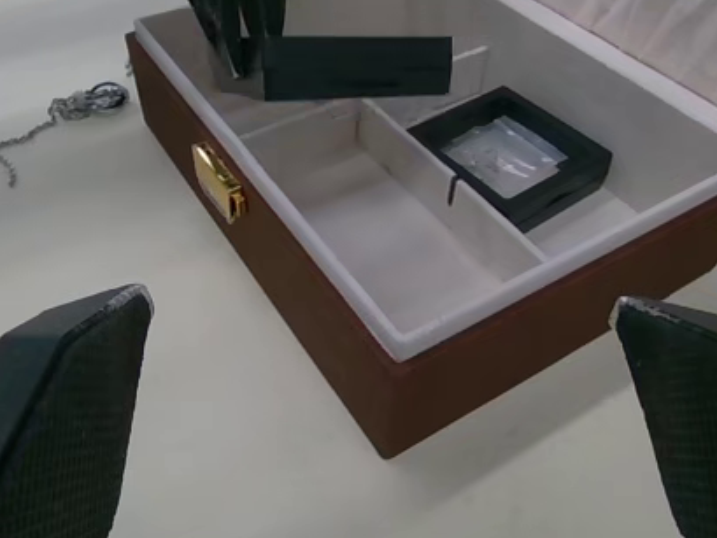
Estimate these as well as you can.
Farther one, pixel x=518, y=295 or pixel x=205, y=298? pixel x=205, y=298
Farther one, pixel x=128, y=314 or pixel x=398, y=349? pixel x=398, y=349
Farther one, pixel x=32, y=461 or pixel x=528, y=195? pixel x=528, y=195
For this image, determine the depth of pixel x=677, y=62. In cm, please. ~29.2 cm
